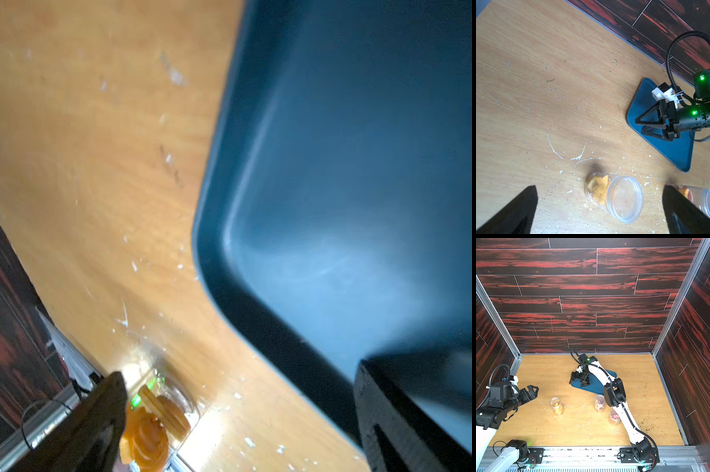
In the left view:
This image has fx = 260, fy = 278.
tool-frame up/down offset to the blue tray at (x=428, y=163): up by 7.5 centimetres
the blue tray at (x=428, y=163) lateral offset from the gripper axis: right by 4.1 centimetres
